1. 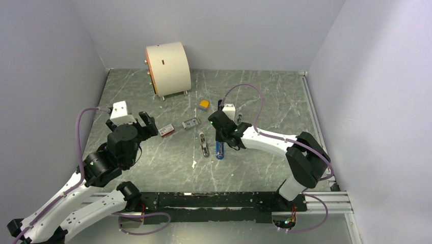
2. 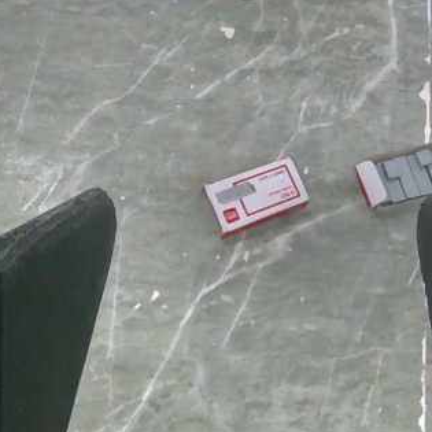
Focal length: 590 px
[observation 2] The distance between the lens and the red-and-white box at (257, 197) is 423 millimeters.
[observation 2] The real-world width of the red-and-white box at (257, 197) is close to 37 millimeters.
